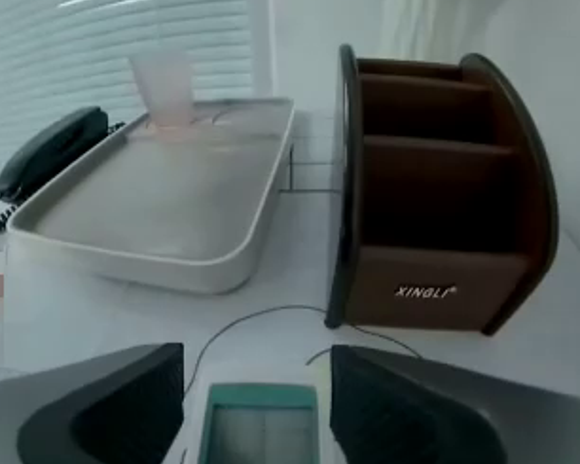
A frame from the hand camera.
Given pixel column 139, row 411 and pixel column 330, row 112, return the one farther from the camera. pixel column 330, row 112
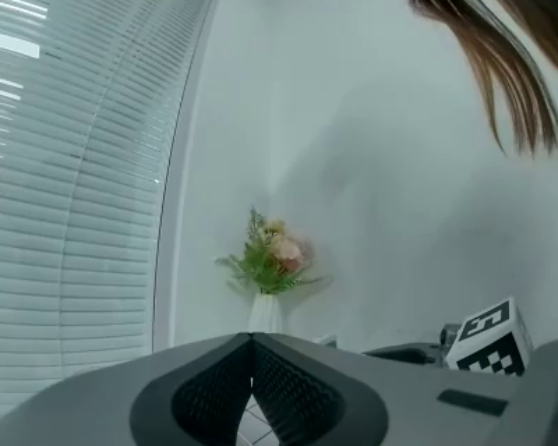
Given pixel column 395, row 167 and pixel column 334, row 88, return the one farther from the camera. pixel column 334, row 88
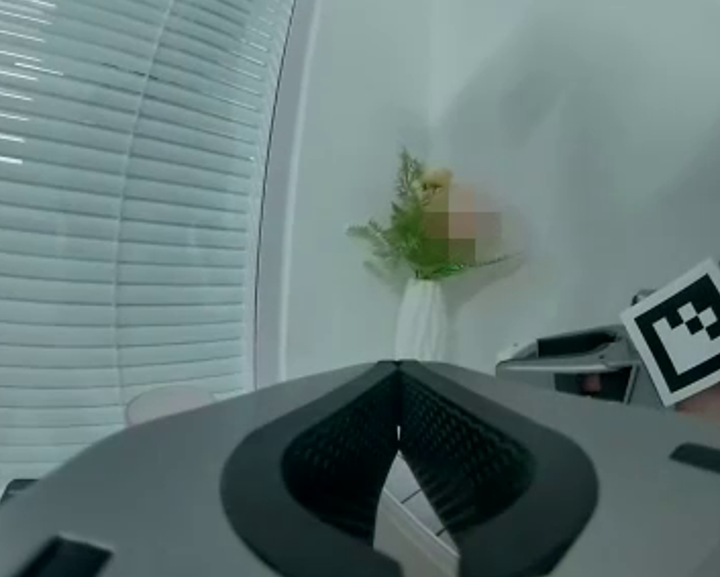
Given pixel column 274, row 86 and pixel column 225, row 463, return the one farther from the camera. pixel column 274, row 86
